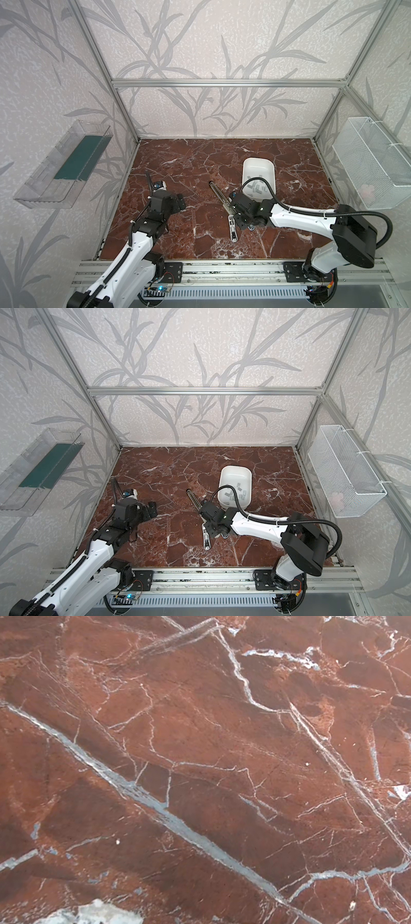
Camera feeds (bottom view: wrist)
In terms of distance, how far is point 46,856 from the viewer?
20.2 centimetres

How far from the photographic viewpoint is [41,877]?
0.198 metres

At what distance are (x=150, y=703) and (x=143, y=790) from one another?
0.054 metres

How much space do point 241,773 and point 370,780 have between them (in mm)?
85

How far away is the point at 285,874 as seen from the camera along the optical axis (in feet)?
0.651

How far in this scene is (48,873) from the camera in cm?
19.9

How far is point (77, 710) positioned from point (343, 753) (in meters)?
0.165

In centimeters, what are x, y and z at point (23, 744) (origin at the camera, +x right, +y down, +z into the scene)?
(-9.6, -1.3, 22.5)

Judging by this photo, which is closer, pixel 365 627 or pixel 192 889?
pixel 192 889

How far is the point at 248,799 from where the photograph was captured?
0.707 feet

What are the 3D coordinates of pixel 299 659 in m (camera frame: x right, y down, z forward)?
(0.069, -0.074, 0.257)

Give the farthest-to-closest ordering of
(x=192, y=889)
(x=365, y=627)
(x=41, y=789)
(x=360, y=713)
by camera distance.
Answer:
(x=365, y=627) → (x=360, y=713) → (x=41, y=789) → (x=192, y=889)

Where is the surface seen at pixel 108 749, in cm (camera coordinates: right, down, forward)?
(-5.3, -1.0, 22.5)

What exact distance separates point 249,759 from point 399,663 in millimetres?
145

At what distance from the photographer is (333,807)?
8.44 inches

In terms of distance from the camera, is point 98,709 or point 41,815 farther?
point 98,709

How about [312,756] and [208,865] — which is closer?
[208,865]

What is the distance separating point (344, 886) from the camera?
196 millimetres

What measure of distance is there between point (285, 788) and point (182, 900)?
0.275ft

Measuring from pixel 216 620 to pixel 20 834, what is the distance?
175 millimetres

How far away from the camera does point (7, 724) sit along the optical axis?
230 millimetres

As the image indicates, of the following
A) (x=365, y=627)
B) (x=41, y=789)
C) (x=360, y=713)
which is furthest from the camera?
(x=365, y=627)

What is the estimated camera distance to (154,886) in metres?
0.196
